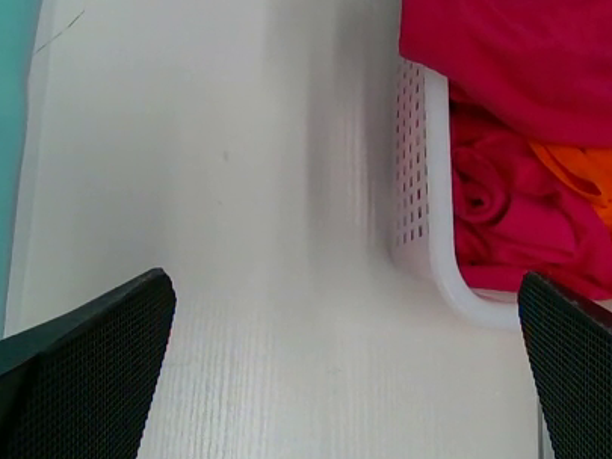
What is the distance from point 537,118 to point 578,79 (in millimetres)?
28

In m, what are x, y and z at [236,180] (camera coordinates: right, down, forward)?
(-0.040, -0.029, 0.353)

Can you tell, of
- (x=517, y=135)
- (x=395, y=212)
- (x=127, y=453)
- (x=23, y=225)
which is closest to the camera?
(x=127, y=453)

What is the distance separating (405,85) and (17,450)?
31.6 centimetres

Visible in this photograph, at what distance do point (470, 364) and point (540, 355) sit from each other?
279 millimetres

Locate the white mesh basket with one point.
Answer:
[419,200]

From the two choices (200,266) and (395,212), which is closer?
(200,266)

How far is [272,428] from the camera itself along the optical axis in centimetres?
34.0

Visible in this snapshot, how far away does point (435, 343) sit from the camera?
1.272ft

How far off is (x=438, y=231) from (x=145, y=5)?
21.6 centimetres

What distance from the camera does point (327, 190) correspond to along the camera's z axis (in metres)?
0.374

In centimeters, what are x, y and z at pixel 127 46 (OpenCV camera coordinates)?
(-10.1, -10.4, 34.0)

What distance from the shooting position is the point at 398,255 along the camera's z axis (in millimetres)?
370

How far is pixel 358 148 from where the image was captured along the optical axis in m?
0.387

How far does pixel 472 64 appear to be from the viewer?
269 millimetres

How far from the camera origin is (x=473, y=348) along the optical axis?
15.70 inches

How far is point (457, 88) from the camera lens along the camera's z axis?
305 mm

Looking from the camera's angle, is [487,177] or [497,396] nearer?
[487,177]
